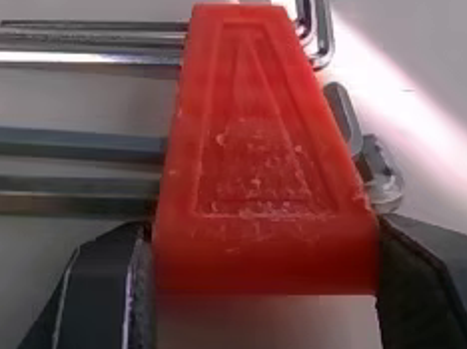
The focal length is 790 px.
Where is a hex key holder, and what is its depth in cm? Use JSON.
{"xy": [260, 158], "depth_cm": 9.8}
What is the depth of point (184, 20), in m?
0.134
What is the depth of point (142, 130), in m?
0.121
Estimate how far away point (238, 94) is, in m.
0.106
